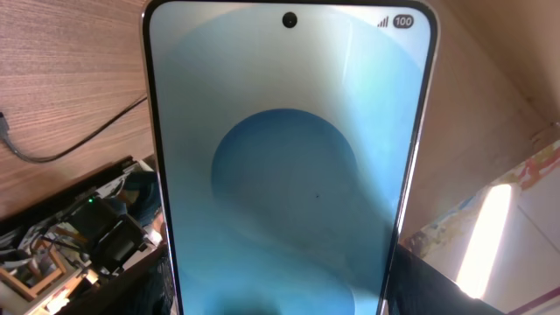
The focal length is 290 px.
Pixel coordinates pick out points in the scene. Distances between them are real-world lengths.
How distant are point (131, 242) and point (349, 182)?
1.641ft

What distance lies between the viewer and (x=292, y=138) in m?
0.077

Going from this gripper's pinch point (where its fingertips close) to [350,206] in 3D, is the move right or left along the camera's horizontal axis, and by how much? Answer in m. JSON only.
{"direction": "right", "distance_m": 0.022}

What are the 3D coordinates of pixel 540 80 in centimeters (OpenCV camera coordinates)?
(62.2, -18.7, 67.2)

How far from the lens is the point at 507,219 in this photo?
2.060 m

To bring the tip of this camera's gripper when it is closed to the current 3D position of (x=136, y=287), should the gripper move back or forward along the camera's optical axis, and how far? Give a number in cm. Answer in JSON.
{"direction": "back", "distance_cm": 2.8}

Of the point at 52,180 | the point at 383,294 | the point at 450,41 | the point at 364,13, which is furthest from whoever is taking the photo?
the point at 450,41

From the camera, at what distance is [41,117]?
0.274 metres

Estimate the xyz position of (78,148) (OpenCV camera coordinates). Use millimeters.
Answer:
(-277, -14, 384)

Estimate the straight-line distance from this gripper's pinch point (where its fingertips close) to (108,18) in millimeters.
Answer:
258

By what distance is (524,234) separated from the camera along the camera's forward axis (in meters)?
2.046

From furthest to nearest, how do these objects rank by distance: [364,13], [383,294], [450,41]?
[450,41] > [383,294] > [364,13]

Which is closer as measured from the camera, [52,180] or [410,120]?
[410,120]

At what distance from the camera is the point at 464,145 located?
822 millimetres

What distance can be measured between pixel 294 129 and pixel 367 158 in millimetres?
22

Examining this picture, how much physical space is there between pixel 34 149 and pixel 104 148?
15.2 centimetres

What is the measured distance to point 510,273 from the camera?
6.756ft

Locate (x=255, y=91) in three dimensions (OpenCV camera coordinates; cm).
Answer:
(-0.6, -1.7, 7.3)

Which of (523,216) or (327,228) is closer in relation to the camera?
(327,228)

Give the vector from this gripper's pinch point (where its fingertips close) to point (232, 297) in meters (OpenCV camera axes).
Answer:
(-0.015, 0.013, 0.001)

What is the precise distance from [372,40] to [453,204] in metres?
0.990

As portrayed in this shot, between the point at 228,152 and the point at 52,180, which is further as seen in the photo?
the point at 52,180

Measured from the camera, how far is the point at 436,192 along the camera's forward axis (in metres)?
0.883

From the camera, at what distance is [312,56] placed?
0.231 ft

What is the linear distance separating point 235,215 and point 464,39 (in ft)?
2.855

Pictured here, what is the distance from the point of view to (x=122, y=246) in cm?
47.5
